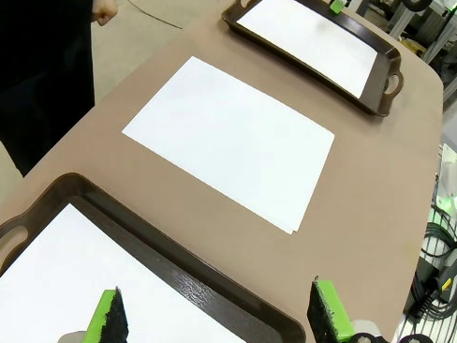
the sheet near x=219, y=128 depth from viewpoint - 53.4 cm.
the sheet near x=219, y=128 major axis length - 29.8 cm.
